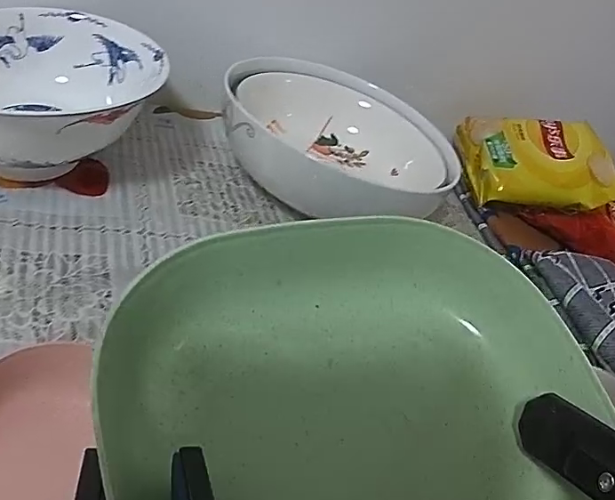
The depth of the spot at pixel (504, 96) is 591 millimeters.
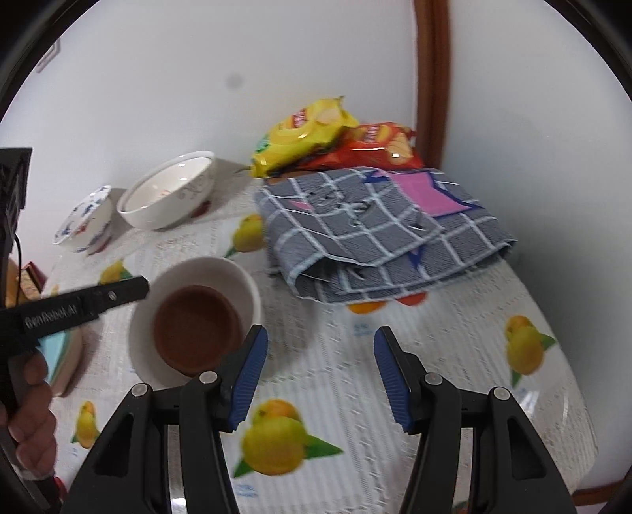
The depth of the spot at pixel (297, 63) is 333 millimeters.
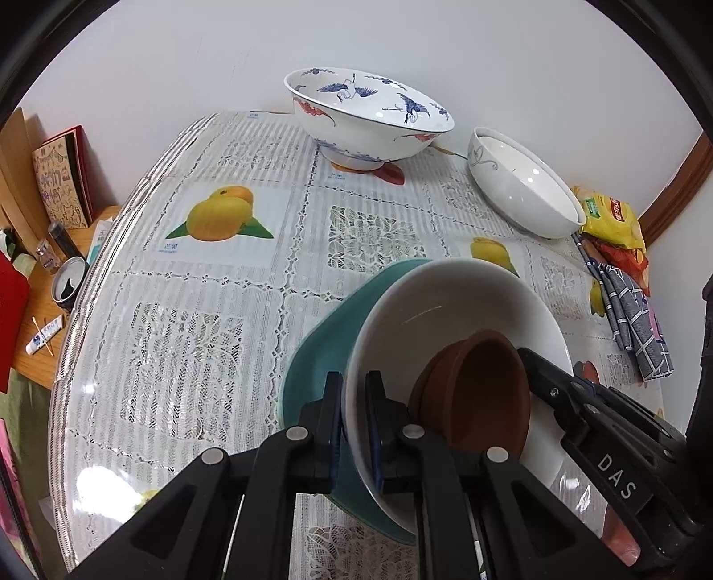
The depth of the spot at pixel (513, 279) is 119 millimeters.
